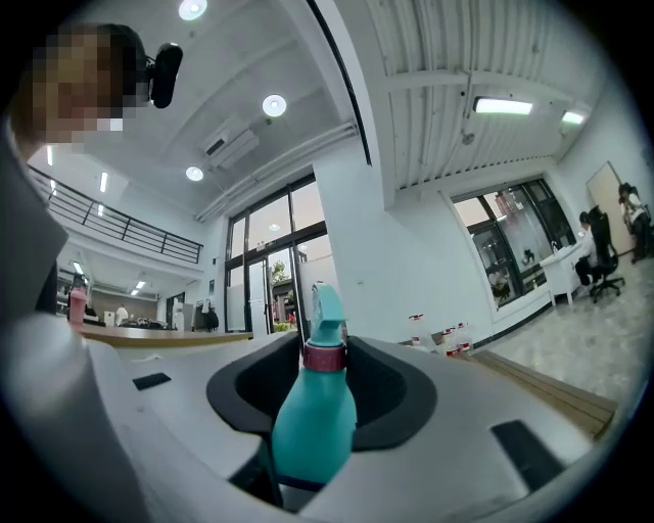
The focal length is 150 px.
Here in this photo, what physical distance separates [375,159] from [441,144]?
3.518 ft

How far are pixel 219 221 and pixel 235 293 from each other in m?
2.359

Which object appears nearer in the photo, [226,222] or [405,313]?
[405,313]

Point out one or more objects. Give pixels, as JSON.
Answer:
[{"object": "pink collar", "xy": [325, 355]}]

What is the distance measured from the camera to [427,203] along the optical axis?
2270 millimetres

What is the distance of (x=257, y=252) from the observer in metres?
3.662

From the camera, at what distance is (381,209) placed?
2.557 m

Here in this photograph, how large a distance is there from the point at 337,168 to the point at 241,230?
3.129m

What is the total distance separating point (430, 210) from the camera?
2.227m

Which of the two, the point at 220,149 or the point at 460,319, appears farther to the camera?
the point at 220,149

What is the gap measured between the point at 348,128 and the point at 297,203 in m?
2.233

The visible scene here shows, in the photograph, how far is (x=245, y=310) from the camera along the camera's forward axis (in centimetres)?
338.6

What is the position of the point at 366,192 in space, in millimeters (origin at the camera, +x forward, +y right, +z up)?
(2742, 808, 1291)

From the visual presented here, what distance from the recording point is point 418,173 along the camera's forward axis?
2.095m

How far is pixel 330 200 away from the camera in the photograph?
3.004 m

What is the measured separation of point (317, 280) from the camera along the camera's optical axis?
2.970 metres

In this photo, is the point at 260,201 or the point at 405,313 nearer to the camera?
the point at 405,313

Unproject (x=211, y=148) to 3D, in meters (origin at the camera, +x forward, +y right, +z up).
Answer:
(2.621, -2.600, 2.583)
